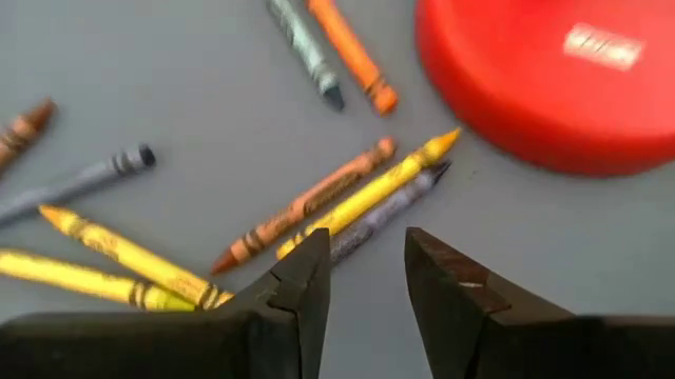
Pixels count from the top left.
**Question:** How far from the grey crayon near [382, 215] is the spot at [350, 62]? I need it in m.
**Answer:** 0.070 m

**Question:** How far from the spot at [538, 133] is the spot at [490, 78]? I need it in m.
**Answer:** 0.028 m

**Question:** How far from the spot at [505, 233] is the spot at [614, 31]? I need it in m.
**Answer:** 0.089 m

**Question:** How far from the spot at [308, 281] is the spot at [387, 247]? I need it in m.
**Answer:** 0.073 m

